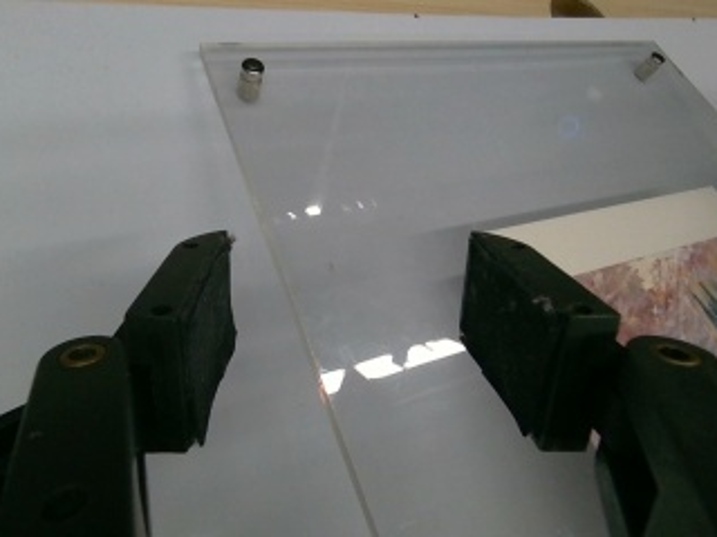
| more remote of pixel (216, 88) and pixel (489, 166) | Pixel (489, 166). |
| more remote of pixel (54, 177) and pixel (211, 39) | Pixel (211, 39). |
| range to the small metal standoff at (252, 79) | 17 centimeters. |
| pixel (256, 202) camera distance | 16 centimeters. |
